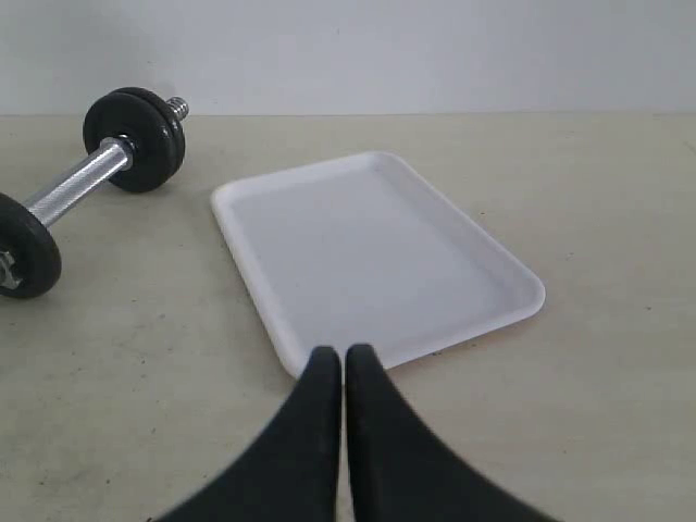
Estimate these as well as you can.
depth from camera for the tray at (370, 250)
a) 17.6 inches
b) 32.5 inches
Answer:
a)
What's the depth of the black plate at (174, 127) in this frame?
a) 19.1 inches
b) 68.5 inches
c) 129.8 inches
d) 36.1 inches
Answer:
a)
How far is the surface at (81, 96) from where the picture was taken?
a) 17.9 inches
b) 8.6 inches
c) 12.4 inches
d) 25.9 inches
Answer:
d)
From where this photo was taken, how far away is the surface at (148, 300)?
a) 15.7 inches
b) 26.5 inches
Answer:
a)
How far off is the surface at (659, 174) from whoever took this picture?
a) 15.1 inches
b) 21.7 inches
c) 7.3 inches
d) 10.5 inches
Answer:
b)
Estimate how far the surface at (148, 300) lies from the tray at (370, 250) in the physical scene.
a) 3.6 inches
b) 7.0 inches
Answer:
b)
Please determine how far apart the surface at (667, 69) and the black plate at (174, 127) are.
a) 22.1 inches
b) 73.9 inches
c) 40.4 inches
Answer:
a)
